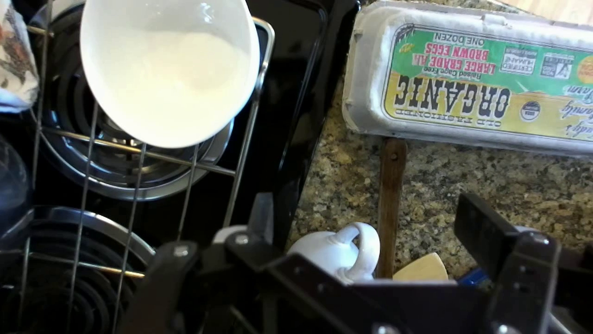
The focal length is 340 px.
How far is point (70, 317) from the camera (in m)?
0.339
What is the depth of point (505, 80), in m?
0.260
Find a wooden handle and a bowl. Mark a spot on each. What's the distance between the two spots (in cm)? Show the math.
Wooden handle: at (394, 152), depth ≈ 31.6 cm
Bowl: at (169, 50), depth ≈ 26.2 cm
Difference across the image ≈ 20.3 cm
Depth difference = 31.6 - 26.2 = 5.4 cm
Distance = √(difference across the image² + depth difference²) = √(20.3² + 5.4²) = 21.0 cm
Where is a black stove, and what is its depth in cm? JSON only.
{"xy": [309, 22], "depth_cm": 29.0}
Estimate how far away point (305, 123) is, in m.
0.316
